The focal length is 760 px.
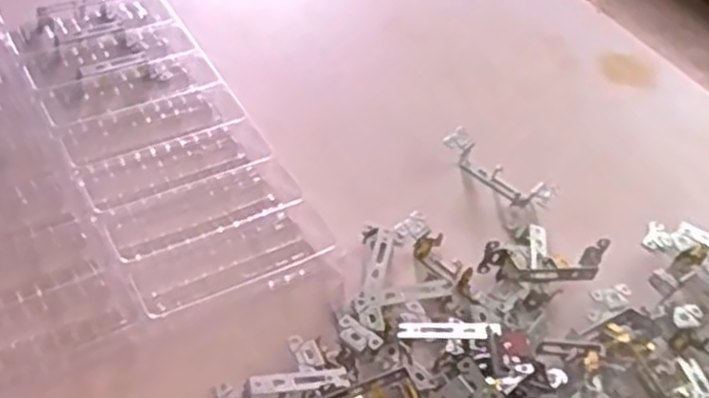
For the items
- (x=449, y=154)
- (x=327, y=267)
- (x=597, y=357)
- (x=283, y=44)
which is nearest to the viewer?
(x=597, y=357)

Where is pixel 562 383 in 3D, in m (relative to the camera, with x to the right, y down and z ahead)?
(0.141, 0.128, 0.569)

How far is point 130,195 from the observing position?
2.051 ft

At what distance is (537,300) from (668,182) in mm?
235

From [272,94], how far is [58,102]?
21.7cm

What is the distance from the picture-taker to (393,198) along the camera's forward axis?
0.70 m

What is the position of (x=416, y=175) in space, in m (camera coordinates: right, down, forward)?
(0.056, -0.023, 0.733)

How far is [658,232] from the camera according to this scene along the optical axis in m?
0.72

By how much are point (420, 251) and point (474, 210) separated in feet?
0.28

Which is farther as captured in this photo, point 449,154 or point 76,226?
point 449,154

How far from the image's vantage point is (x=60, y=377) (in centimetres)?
50.5

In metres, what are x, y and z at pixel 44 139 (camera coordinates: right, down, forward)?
(-0.272, -0.052, 0.631)

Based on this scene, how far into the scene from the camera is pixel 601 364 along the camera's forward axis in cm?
54.4

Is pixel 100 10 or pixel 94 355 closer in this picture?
pixel 94 355

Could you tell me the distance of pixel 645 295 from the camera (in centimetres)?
68.7

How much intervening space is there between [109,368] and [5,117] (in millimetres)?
284

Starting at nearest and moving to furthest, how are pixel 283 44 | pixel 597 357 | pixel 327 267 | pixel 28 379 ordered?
pixel 28 379 → pixel 597 357 → pixel 327 267 → pixel 283 44

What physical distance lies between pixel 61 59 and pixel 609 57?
0.59 metres

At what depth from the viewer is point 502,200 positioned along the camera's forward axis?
71.7 centimetres

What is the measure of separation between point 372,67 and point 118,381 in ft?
1.53

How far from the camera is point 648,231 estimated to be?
725mm

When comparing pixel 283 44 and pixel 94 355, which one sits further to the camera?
pixel 283 44

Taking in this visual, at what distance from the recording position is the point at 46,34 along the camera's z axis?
74.2 centimetres
